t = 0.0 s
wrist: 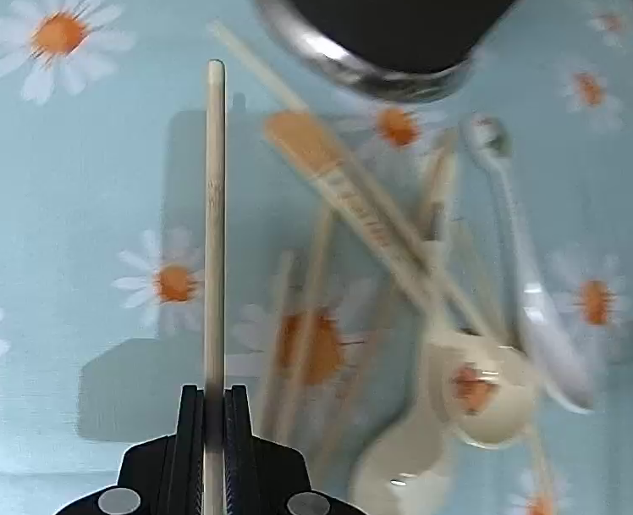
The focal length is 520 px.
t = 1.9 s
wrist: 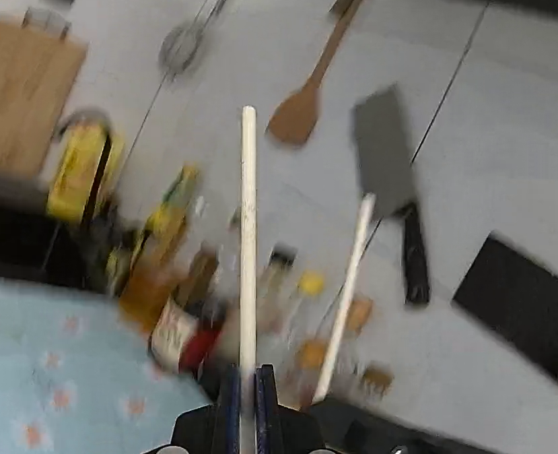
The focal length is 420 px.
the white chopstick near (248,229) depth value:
135 mm
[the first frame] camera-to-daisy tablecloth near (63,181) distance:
171 mm
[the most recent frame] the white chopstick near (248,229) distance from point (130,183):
997 mm
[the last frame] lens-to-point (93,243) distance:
881 mm
